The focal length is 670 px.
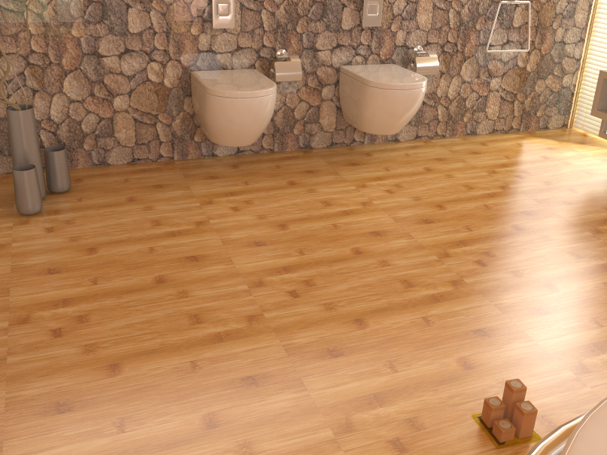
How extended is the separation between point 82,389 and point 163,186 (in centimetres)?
161

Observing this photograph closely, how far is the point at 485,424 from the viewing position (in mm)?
1890

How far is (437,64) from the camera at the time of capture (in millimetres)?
3959

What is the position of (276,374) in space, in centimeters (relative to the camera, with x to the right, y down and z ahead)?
(-8, 45, 207)

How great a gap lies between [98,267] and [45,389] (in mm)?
748

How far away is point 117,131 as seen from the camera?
142 inches

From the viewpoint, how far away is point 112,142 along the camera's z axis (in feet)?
11.9

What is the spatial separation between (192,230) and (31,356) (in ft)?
3.34

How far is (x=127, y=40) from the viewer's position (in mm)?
3431

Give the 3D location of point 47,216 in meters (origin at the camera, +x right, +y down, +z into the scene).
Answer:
(-1.17, -0.05, 3.07)

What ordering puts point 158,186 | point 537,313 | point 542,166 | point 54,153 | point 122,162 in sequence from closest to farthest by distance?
point 537,313
point 54,153
point 158,186
point 122,162
point 542,166

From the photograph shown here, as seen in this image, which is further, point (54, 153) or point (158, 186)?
point (158, 186)

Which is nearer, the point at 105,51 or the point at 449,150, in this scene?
the point at 105,51

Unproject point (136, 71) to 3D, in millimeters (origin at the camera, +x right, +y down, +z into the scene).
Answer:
(-877, -823, 3509)

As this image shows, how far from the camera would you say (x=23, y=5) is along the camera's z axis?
320cm

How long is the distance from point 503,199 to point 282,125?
1.34 metres

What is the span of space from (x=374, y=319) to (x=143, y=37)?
79.3 inches

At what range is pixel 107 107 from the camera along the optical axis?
3.53 m

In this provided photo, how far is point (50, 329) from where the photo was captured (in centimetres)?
225

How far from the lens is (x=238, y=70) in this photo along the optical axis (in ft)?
12.0

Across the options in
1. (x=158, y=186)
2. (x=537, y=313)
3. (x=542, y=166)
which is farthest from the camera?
(x=542, y=166)

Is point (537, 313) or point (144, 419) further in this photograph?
point (537, 313)

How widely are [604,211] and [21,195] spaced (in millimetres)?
2805
